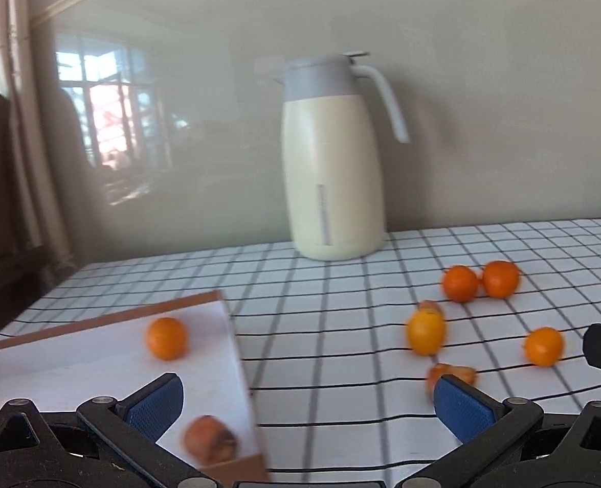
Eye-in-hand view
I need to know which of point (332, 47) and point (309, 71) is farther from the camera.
point (332, 47)
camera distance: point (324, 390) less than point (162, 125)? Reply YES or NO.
YES
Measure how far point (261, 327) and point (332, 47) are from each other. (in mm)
approx. 452 millimeters
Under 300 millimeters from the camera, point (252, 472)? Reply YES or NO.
YES
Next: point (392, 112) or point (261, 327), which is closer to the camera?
point (261, 327)
